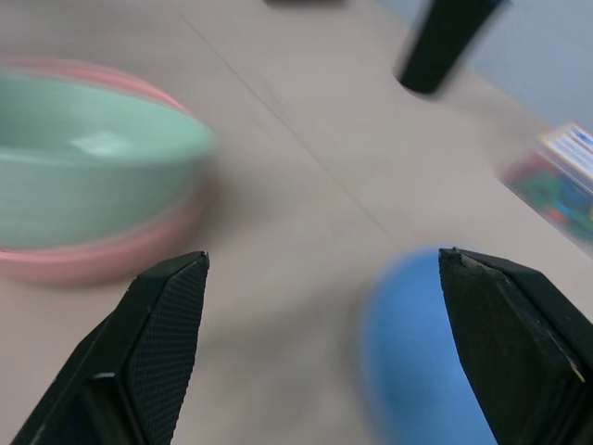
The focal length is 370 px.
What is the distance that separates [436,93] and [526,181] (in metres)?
0.180

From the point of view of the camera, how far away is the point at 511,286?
0.071 m

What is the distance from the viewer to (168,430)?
0.233ft

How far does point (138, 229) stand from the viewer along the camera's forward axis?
6.83 inches

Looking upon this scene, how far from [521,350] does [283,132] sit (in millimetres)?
296

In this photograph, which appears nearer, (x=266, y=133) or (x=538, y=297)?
(x=538, y=297)

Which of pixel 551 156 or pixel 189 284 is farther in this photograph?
pixel 551 156

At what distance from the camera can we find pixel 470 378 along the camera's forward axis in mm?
81

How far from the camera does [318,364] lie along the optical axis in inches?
7.35

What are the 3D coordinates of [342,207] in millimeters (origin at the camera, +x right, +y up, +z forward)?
(40, 12, 293)

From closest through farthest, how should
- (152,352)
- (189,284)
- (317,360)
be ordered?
1. (152,352)
2. (189,284)
3. (317,360)

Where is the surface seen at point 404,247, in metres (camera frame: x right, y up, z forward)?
(0.086, -0.020, 0.280)

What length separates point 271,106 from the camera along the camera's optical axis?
0.357m

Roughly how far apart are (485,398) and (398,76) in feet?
1.488

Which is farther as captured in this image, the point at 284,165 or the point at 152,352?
the point at 284,165

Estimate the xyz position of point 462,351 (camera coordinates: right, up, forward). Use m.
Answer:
(0.040, -0.030, 0.085)

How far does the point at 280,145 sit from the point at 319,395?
21.2 centimetres

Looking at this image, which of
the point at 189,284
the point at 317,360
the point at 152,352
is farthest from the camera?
the point at 317,360

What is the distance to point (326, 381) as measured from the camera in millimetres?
182

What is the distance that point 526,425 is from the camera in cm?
6.4

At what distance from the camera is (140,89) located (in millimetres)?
245

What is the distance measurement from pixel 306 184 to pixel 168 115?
0.117 meters
